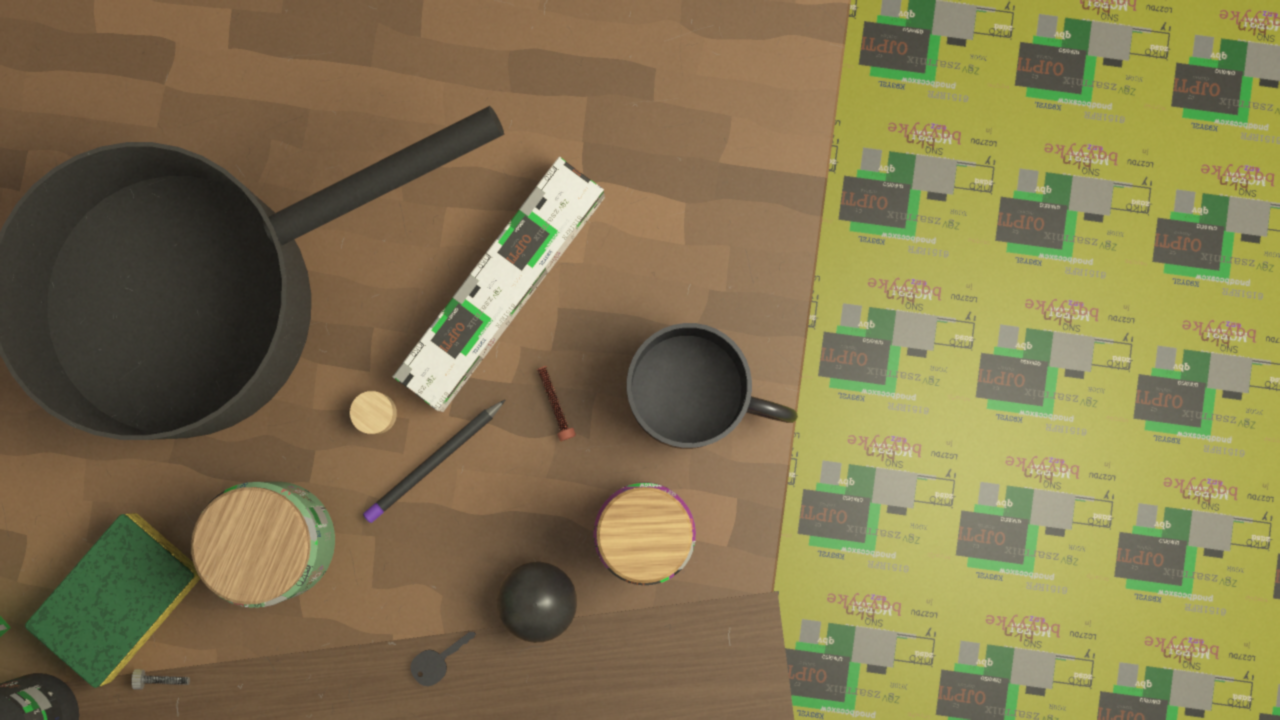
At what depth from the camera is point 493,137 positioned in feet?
4.173

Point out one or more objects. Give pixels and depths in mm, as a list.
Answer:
- ball (537, 602): 1334 mm
- cylinder (373, 412): 1377 mm

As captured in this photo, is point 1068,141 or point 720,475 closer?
point 720,475

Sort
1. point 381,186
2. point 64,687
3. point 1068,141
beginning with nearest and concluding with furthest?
point 381,186
point 64,687
point 1068,141

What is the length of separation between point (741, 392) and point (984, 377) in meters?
1.008

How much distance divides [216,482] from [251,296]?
0.137m

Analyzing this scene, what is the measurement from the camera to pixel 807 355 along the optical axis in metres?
2.341

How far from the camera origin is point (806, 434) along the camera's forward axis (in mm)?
2336

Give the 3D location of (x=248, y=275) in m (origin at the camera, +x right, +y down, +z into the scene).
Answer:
(-0.284, -0.061, 1.401)

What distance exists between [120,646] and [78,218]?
12.16 inches

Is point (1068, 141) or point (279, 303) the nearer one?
point (279, 303)

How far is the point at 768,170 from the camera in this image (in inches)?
55.48

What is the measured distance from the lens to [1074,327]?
2.343 metres

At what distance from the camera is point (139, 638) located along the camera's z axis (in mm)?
1355

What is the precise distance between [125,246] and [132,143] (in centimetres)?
12.9

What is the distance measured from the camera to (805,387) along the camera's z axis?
92.09 inches

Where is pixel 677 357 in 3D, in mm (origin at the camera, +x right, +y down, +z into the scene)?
(27, -2, 1397)

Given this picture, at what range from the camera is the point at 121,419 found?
1.396 metres
